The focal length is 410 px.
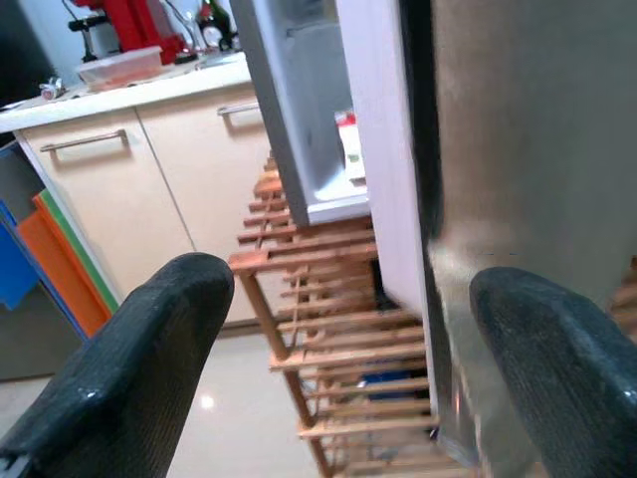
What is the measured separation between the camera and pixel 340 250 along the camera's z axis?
18.49 inches

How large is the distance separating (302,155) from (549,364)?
42.9 centimetres

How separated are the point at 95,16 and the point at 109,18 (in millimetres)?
76

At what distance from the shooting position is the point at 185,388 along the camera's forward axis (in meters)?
0.078

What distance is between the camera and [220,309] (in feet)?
0.314

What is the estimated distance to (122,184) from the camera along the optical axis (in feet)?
3.251

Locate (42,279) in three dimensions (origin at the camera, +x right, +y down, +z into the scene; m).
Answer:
(-0.721, 0.107, 1.030)

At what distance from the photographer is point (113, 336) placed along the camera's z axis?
0.207 ft

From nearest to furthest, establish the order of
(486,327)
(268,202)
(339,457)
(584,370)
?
(584,370) < (486,327) < (268,202) < (339,457)

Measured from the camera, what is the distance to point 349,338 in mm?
627

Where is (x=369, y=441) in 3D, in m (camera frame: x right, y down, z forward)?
(0.105, 0.453, 0.890)

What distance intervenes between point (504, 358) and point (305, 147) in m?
0.424

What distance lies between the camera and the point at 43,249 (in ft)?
3.323

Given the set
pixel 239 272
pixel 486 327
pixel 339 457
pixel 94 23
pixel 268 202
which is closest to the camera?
pixel 486 327

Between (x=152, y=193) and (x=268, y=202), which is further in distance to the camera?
(x=152, y=193)

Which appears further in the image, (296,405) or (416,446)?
(416,446)

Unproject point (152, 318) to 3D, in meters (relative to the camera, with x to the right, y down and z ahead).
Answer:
(-0.028, 0.013, 0.067)

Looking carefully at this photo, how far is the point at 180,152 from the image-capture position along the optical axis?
3.085 feet

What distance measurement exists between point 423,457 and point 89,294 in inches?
38.52

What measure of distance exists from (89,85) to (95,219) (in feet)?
1.097

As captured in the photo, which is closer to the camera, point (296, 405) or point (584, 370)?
point (584, 370)

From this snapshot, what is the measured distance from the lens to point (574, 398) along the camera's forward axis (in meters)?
0.064

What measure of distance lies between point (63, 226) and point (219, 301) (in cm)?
115.8
